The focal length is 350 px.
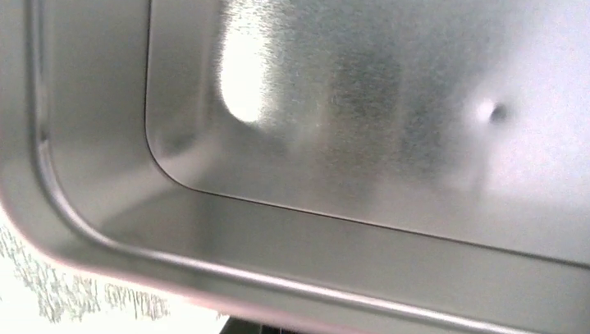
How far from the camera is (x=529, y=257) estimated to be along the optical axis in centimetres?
10.7

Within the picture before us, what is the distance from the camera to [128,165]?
4.16 inches

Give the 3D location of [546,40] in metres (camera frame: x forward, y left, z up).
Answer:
(0.090, -0.063, 0.032)

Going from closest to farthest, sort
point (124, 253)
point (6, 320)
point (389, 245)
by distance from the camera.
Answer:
point (124, 253), point (389, 245), point (6, 320)

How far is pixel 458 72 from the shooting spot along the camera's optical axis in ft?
0.310

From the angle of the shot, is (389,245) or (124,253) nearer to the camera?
(124,253)

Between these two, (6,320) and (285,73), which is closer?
(285,73)

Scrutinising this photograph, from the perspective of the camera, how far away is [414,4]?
0.299 ft

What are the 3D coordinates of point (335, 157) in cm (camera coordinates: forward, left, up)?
(10.7, -1.2, 0.3)

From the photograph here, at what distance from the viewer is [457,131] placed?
100 millimetres

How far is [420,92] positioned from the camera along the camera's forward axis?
0.097 meters

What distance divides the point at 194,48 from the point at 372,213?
74 millimetres

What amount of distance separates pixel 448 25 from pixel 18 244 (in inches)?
6.55

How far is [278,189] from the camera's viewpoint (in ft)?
0.368

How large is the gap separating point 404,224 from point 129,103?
92 millimetres

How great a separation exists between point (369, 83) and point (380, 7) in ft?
0.064

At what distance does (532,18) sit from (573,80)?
1.9cm

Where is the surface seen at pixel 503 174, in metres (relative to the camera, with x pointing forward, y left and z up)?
(0.101, -0.059, -0.002)

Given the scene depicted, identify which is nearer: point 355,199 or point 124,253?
point 124,253

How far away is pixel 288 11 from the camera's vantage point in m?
0.096

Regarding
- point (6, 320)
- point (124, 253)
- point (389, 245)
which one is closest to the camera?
point (124, 253)

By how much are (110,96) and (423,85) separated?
87 millimetres

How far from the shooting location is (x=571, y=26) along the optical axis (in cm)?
8.8
